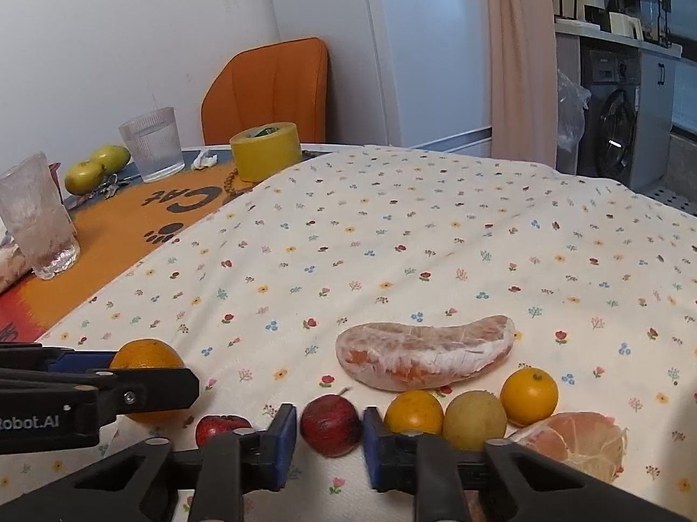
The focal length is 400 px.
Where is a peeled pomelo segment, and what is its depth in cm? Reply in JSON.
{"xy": [427, 354], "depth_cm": 16.7}
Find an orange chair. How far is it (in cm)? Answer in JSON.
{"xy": [266, 87], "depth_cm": 96.4}
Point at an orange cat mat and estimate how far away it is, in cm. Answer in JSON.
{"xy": [120, 243], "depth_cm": 37.8}
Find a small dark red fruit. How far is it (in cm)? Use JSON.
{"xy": [331, 425], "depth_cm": 14.9}
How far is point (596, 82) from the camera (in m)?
1.029
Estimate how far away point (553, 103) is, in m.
0.894
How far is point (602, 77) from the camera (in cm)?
103.2
